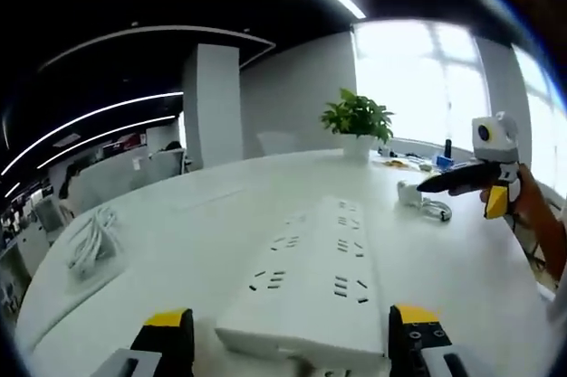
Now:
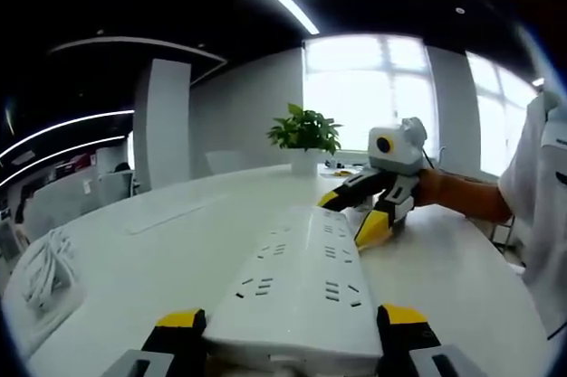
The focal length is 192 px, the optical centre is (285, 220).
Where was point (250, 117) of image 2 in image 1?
[303, 100]
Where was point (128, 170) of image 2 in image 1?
[179, 148]
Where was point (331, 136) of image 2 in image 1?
[383, 123]
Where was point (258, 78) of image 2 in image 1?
[309, 61]
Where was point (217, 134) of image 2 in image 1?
[270, 115]
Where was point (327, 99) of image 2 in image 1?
[379, 85]
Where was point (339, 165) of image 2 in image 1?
[392, 154]
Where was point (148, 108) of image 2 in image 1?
[198, 90]
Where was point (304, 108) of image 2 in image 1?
[357, 93]
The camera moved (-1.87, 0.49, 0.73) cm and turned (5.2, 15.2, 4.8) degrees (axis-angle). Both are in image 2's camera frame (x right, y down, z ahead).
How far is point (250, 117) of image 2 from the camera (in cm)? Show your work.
Match in image 1: (303, 100)
Lens distortion: too large to triangulate
Depth ≈ 254.3 cm
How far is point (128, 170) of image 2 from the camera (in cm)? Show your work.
Match in image 1: (179, 148)
Lens distortion: too large to triangulate
Depth ≈ 134.5 cm
